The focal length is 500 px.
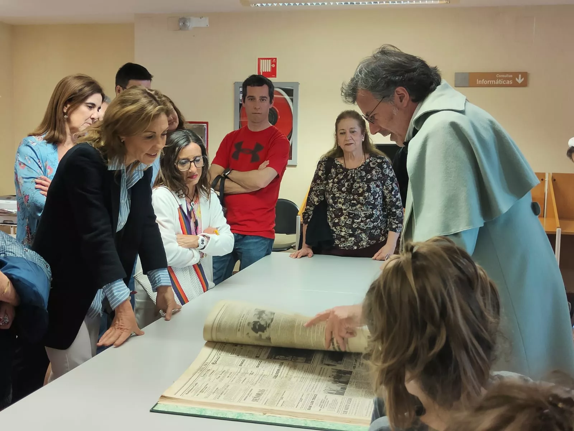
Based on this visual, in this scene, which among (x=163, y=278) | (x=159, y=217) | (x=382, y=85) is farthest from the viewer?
(x=159, y=217)

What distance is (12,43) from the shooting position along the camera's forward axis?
580cm

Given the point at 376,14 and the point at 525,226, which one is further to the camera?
the point at 376,14

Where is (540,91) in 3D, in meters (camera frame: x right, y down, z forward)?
(2.32, -1.14, 4.58)

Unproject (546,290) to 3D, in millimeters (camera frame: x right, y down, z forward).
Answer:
(589, 169, 1135)

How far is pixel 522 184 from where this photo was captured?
109cm

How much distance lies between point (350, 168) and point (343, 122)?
0.83 ft

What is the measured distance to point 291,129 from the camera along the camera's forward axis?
197 inches

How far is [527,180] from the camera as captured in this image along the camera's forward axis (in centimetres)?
109

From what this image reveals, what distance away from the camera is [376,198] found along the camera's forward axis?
101 inches

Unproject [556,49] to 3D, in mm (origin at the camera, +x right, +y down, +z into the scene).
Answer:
(2436, -1497, 4508)

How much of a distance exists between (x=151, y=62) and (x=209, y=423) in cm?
484

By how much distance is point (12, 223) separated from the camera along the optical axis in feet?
13.6

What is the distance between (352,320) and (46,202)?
913mm

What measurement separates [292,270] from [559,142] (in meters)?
3.51

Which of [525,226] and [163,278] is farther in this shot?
[163,278]

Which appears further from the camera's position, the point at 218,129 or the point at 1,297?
the point at 218,129

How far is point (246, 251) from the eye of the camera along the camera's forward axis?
2732 millimetres

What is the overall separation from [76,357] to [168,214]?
0.71 meters

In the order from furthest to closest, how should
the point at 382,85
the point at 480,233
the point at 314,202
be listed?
the point at 314,202 → the point at 382,85 → the point at 480,233

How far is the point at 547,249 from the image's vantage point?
1.16 m

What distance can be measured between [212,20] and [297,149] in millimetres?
1538

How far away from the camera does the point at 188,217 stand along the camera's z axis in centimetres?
205
